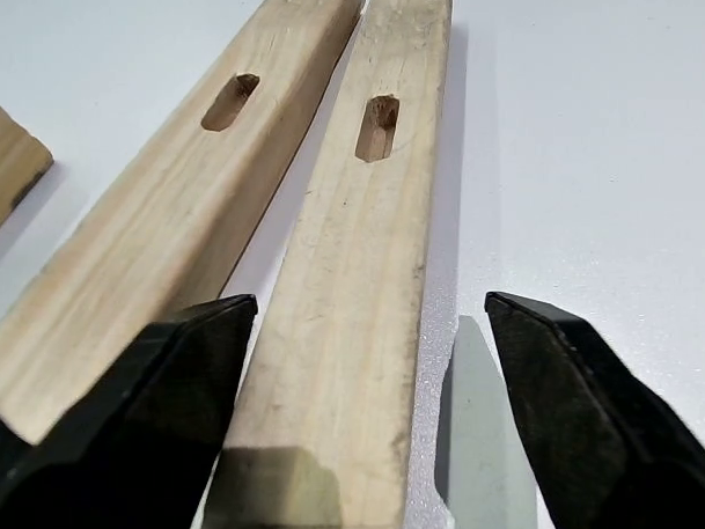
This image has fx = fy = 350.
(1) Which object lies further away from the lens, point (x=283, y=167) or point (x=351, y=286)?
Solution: Point (x=283, y=167).
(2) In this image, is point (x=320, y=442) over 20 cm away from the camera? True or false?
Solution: False.
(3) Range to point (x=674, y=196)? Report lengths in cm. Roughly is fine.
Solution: 12 cm.
